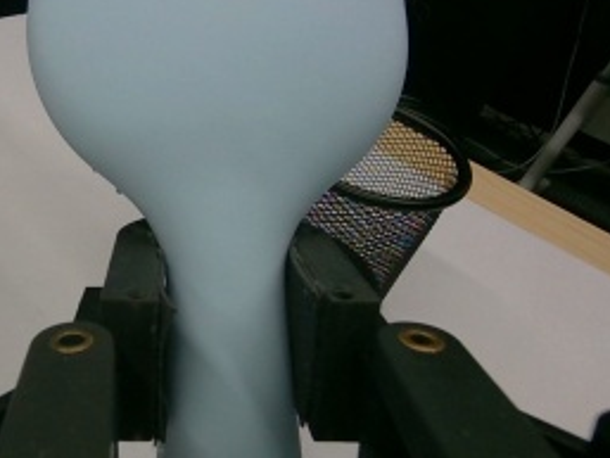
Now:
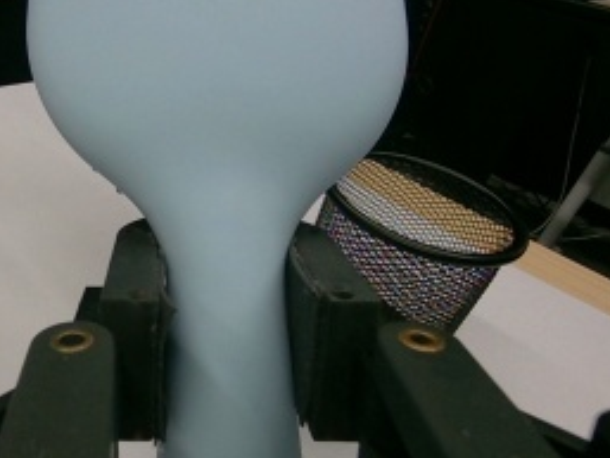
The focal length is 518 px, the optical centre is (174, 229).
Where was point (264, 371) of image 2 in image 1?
moved
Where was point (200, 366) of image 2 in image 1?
moved
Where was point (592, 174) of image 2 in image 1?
[585, 104]
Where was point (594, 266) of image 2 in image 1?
[581, 198]
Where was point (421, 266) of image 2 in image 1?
[359, 212]
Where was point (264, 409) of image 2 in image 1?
moved
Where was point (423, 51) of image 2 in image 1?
out of view
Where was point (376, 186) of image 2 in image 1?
hidden
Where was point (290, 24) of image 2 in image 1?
out of view
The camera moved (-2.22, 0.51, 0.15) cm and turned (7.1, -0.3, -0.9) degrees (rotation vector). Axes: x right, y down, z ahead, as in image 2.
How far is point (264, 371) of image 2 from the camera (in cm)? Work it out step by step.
Same point in image 1: it moved, so can't triangulate
Estimated depth: about 8.3 cm
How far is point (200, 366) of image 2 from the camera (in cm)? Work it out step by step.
Same point in image 1: it moved, so can't triangulate
Estimated depth: about 8.3 cm
